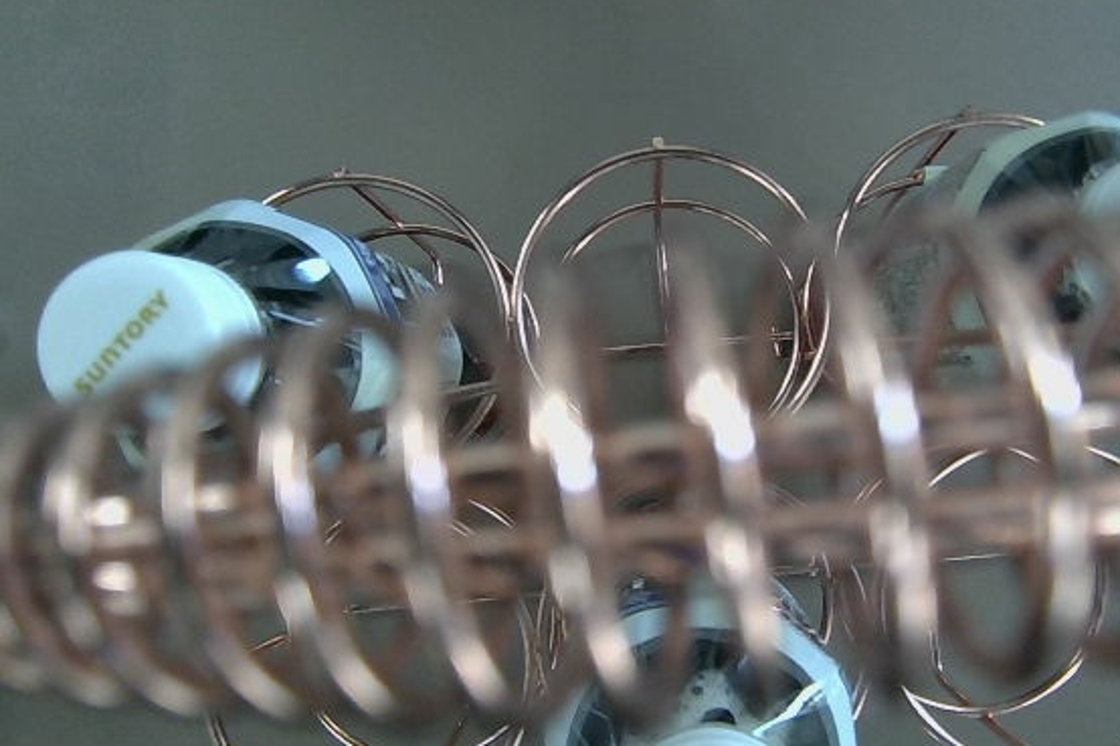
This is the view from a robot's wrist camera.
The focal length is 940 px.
Query: Does the cap at pixel (136,314) have a width larger than 0.03 m?
Result: nope
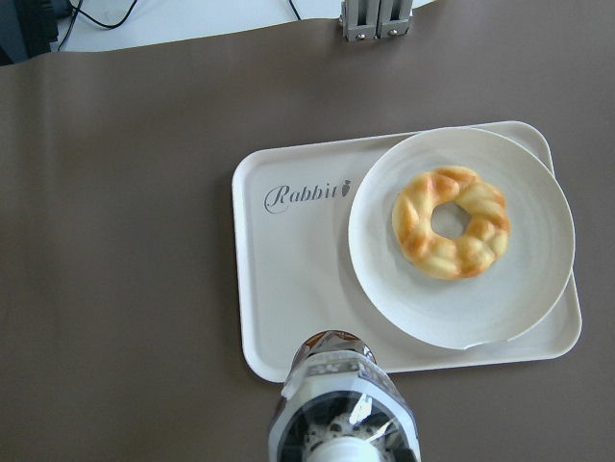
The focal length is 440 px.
Query: Does the plate have a width larger than 0.36 m?
Result: nope
